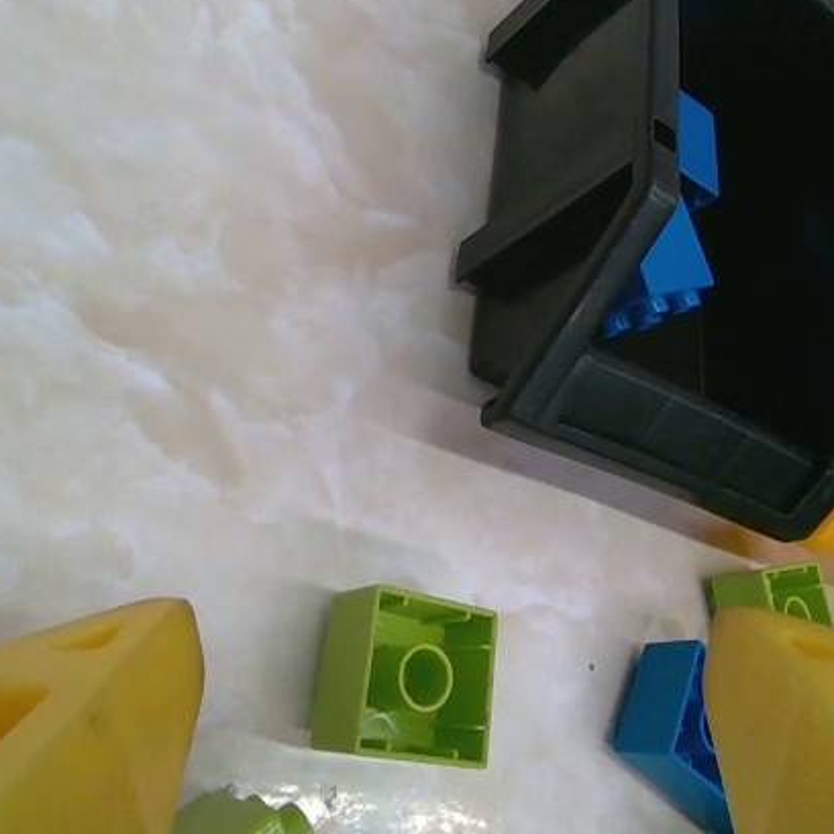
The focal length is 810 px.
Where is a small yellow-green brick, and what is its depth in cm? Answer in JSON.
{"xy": [404, 675], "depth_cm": 17.0}
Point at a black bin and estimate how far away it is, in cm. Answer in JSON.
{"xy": [624, 406], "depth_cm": 20.4}
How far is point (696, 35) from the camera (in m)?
0.289
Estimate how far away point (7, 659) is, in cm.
7.4
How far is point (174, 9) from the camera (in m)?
0.211
